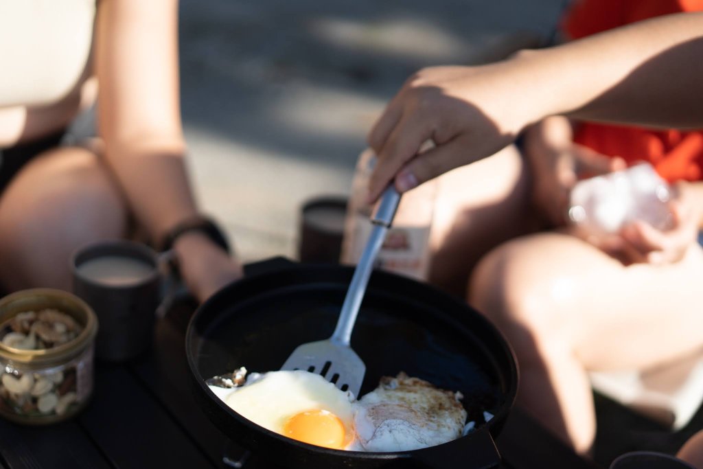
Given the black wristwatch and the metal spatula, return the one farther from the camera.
black wristwatch
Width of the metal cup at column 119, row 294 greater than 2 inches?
yes
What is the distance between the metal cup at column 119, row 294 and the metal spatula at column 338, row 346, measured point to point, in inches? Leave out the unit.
7.8
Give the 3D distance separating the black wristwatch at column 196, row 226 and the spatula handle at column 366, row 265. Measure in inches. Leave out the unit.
10.2
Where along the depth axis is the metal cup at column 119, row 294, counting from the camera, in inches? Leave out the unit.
37.3
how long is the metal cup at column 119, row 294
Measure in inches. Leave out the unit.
4.0
